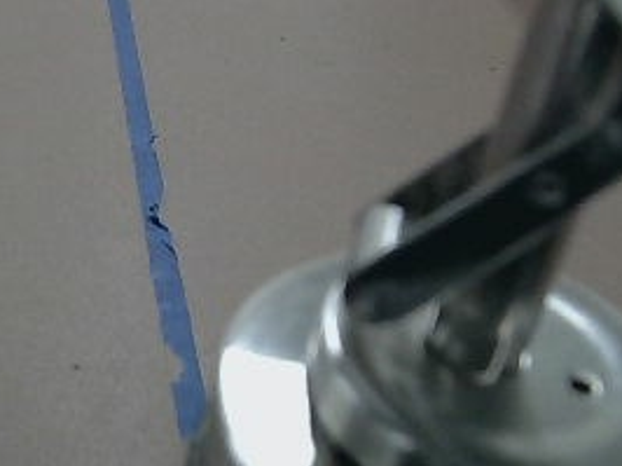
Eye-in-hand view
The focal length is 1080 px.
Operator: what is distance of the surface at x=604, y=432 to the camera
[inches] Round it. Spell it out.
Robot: Six inches
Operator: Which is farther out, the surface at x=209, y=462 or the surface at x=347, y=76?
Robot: The surface at x=347, y=76
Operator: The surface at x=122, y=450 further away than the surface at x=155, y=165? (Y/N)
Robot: N
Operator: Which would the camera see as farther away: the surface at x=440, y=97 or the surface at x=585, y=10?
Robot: The surface at x=440, y=97
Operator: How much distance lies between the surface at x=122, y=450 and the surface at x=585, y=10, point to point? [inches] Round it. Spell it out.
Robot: Eight inches
